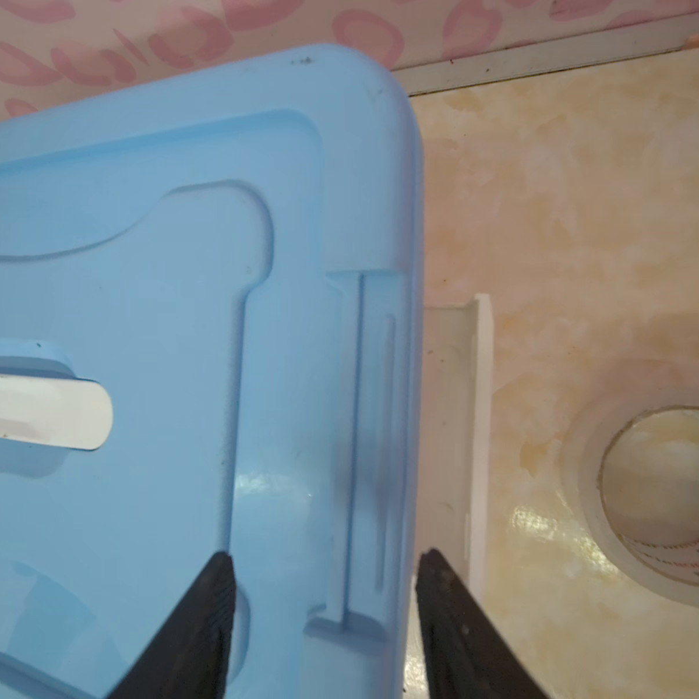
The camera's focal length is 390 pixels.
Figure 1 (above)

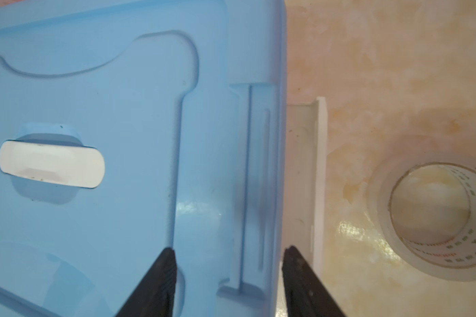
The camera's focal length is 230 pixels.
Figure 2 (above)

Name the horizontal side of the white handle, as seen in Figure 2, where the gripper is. right
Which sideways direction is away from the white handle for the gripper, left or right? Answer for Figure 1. right
